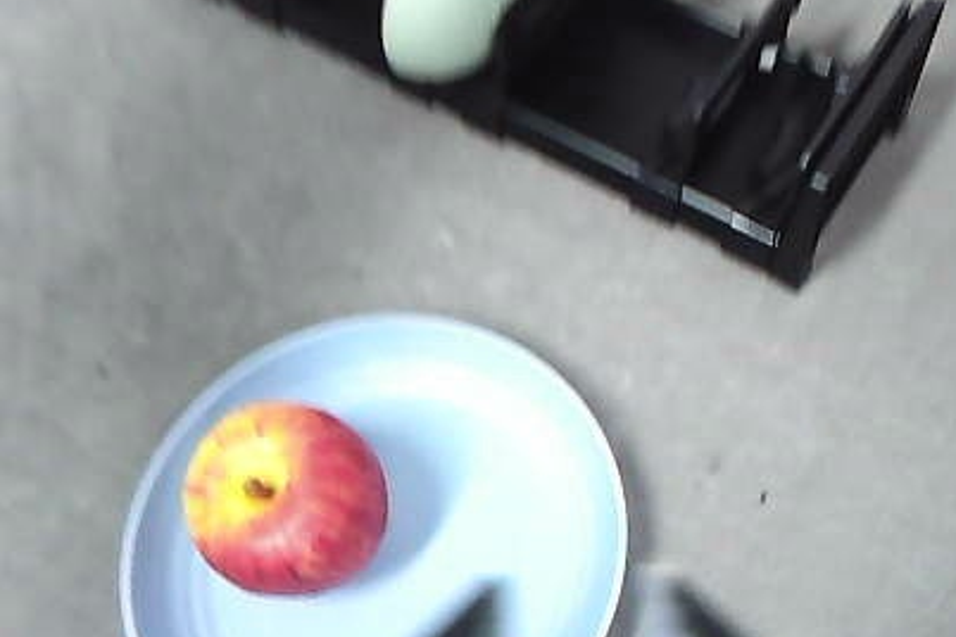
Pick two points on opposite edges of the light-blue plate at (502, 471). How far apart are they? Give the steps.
True size ≈ 19.5 cm
Opposite edges: (122, 567), (623, 512)
Apparent size = sqrt((623 - 122)^2 + (567 - 512)^2) = 504 px
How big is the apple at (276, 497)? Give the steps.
True size ≈ 7.2 cm
Opposite edges: (184, 497), (386, 497)
Apparent size = 386 - 184 = 202 px
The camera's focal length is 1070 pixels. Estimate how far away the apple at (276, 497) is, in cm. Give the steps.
Distance = focal length * true size / apparent size = 1070 * 7.2 / 202 = 38.1 cm
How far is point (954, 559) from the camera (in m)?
0.442
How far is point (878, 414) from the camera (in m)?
0.471
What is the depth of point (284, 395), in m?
0.453
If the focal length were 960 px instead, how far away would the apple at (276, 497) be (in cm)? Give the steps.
Distance = focal length * true size / apparent size = 960 * 7.2 / 202 = 34.2 cm
